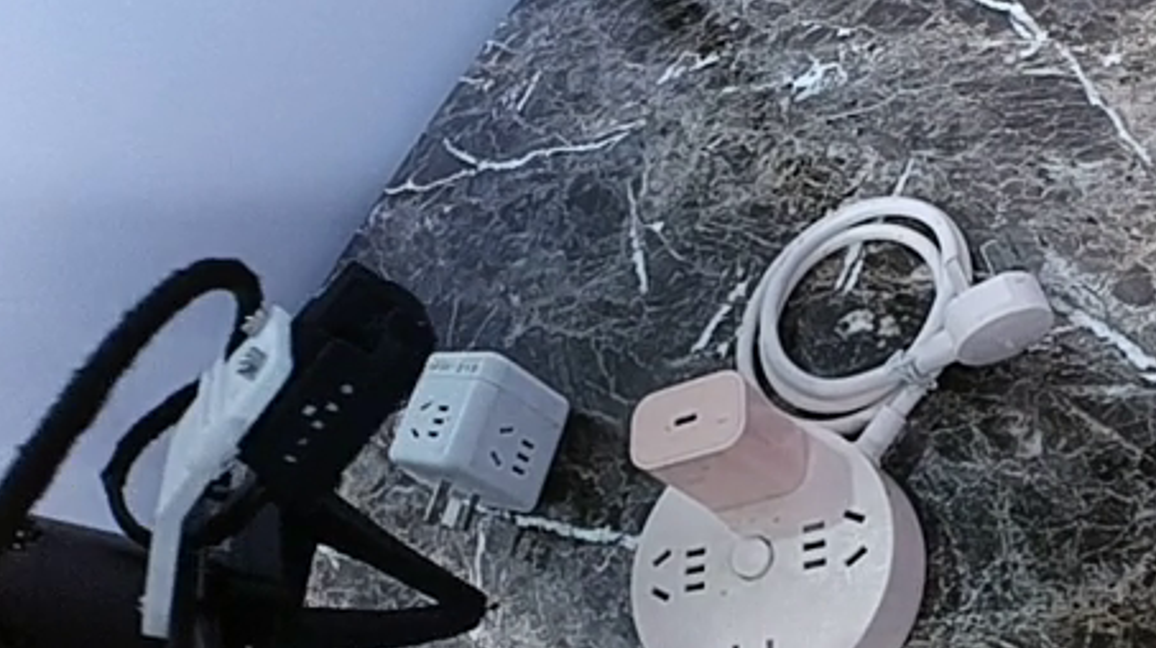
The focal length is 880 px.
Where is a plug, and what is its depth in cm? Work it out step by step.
Pixel: (483, 424)
Edges: (457, 490), (505, 361)
Size in the image = √((505 - 457)² + (490 - 361)²) = 138 px
Physical size ≈ 6.1 cm
Depth = focal length · physical size / size in the image = 880 · 6.1 / 138 = 38.9 cm
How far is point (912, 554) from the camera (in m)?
0.265
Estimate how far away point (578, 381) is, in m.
0.425
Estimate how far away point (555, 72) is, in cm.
61.9
